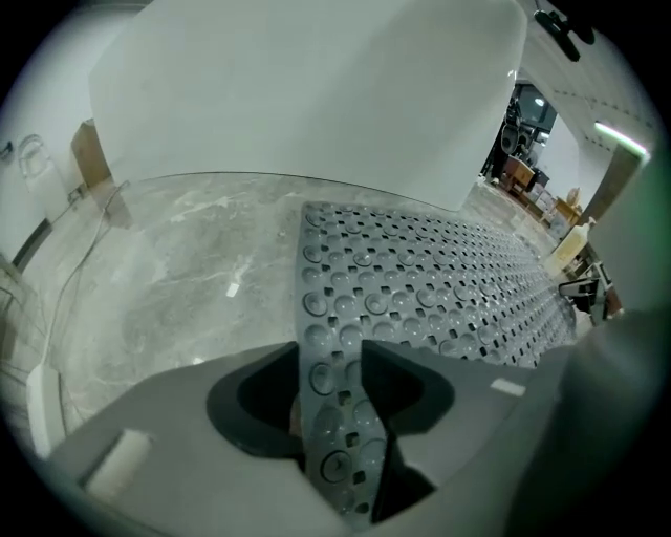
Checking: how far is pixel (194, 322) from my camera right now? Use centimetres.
10.8 cm
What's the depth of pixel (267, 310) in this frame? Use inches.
5.0 in
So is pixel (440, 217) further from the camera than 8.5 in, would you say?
yes
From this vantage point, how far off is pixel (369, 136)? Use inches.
9.9 in
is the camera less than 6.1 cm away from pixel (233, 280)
no
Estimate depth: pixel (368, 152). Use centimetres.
27.5 cm
